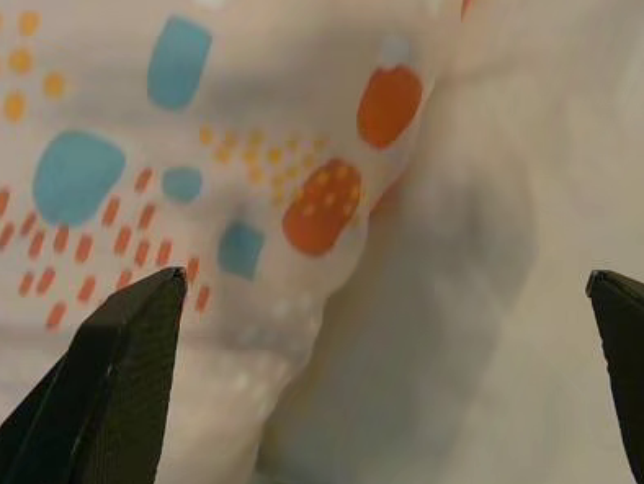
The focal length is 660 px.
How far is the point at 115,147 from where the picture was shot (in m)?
0.170

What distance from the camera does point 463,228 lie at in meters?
0.229

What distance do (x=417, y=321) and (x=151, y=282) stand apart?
0.465 ft

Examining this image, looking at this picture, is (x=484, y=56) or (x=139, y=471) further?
(x=484, y=56)

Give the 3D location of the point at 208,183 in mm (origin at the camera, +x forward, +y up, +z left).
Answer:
(177, 16, 30)

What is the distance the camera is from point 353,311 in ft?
0.770

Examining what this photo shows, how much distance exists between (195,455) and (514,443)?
10.0 centimetres

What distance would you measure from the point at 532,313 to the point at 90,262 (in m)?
0.139

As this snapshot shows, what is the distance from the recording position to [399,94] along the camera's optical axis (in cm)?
19.9

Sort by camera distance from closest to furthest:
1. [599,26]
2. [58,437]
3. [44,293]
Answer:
1. [58,437]
2. [44,293]
3. [599,26]

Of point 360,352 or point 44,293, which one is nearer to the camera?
point 44,293

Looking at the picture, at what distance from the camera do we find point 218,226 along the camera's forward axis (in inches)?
7.13

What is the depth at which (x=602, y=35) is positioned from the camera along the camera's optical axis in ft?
0.758

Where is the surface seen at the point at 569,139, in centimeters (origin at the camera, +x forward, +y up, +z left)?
(22.7, 3.5, -8.6)

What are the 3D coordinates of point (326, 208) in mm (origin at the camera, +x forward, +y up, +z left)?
(197, 10, -1)

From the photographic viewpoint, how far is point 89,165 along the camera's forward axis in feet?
0.555

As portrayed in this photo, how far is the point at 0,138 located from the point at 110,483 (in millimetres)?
121

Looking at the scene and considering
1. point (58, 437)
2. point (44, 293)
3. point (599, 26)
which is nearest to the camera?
point (58, 437)

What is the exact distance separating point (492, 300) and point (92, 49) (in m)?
0.146

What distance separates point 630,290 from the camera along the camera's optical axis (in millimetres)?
100

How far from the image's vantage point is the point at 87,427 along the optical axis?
0.072m

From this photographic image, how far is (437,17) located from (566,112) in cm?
6.2
